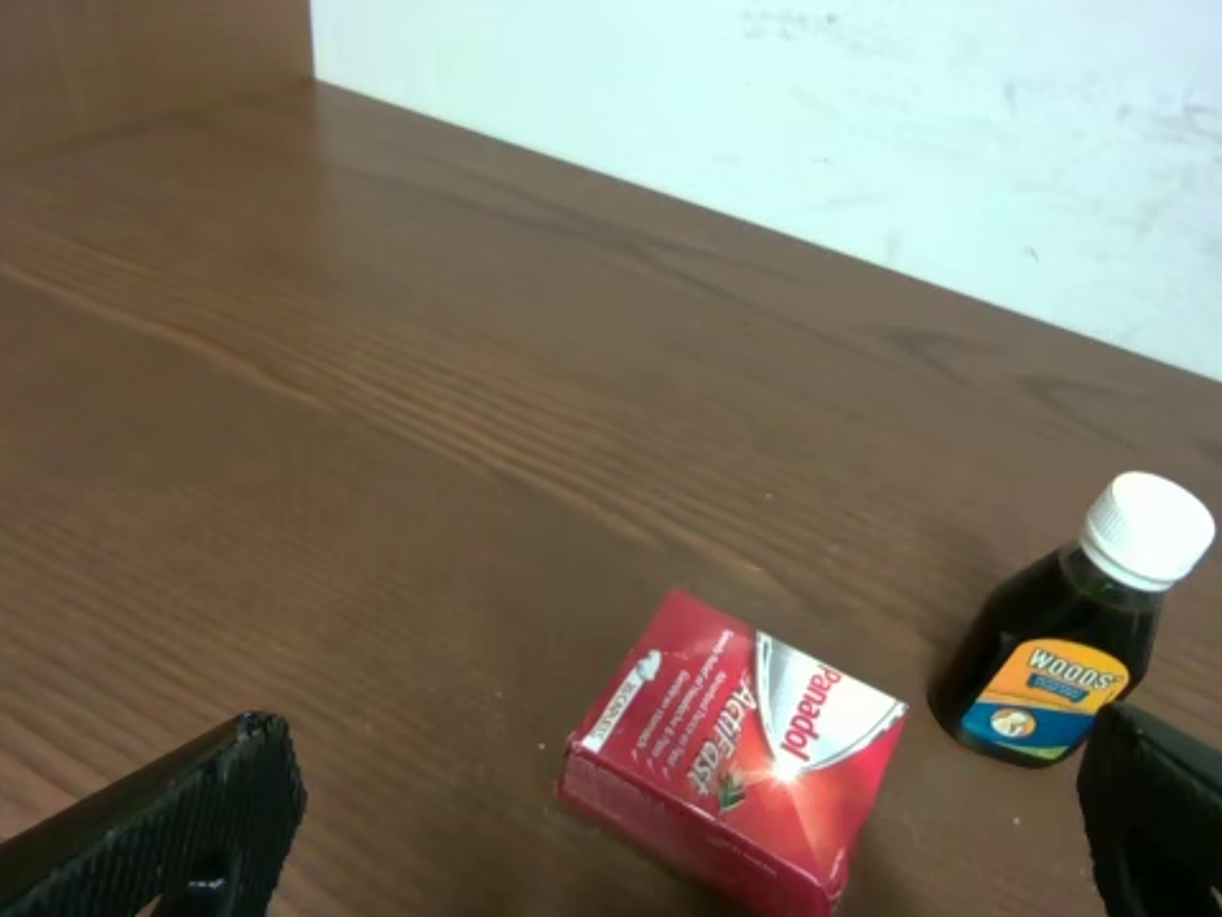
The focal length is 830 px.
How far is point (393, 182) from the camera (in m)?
0.565
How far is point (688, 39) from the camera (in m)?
0.569
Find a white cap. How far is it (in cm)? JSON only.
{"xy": [1151, 531], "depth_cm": 23.1}
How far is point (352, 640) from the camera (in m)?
0.282
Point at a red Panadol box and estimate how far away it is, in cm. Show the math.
Pixel: (737, 747)
Edge pixels: (605, 696), (862, 824)
Size in pixels = sqrt((862 - 605)^2 + (824 - 696)^2) = 287 px
Physical size ≈ 8.1 cm
Depth = focal length * physical size / size in pixels = 830 * 8.1 / 287 = 23.4 cm
